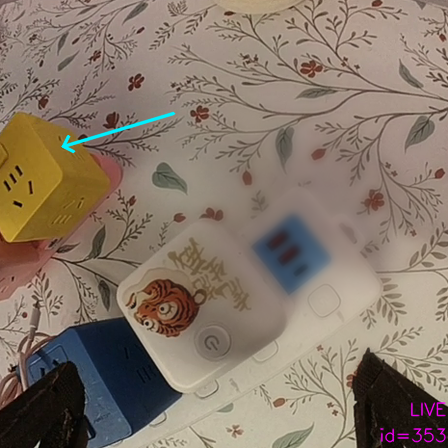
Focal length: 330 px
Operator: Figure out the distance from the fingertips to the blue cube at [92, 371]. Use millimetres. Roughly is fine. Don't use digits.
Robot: seventy millimetres
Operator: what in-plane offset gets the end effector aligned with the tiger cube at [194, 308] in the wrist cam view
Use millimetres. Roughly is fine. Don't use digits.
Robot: nine millimetres to the left and three millimetres up
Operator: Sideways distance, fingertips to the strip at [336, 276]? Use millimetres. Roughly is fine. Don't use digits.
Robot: sixty-three millimetres to the right
